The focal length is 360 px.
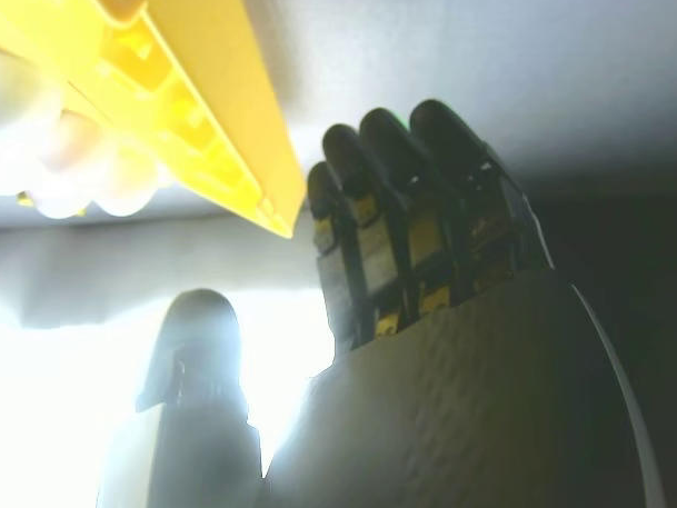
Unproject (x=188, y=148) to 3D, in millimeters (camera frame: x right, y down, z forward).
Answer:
(-71, -50, 177)

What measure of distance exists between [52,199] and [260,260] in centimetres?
19.4

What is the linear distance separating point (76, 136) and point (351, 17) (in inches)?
5.84

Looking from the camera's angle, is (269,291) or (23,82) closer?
(23,82)

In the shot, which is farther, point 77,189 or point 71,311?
point 71,311

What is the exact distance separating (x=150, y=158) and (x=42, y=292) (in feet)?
0.96

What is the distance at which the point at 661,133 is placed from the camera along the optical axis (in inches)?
10.08

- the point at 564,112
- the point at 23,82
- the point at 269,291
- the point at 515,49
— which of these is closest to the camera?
the point at 23,82

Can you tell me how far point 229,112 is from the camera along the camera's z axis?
0.440ft

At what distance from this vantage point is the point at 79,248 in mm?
425

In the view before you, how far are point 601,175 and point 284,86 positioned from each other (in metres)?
0.30

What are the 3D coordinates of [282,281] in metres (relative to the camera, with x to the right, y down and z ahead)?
(-0.059, 0.030, 0.393)

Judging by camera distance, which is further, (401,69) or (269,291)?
(269,291)

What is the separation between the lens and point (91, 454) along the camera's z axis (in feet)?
1.30

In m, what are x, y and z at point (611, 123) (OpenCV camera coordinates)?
(0.196, -0.094, 0.245)

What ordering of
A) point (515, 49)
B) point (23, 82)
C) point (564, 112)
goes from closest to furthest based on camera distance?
point (23, 82) < point (515, 49) < point (564, 112)

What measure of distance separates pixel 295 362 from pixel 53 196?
0.822 ft

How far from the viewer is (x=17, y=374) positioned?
0.41 meters

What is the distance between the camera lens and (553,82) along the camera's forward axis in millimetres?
208

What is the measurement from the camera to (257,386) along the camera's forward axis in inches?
15.28

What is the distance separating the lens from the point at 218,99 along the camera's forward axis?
12.5cm

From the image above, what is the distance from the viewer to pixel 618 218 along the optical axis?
0.36 metres

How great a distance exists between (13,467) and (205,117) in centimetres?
46.8
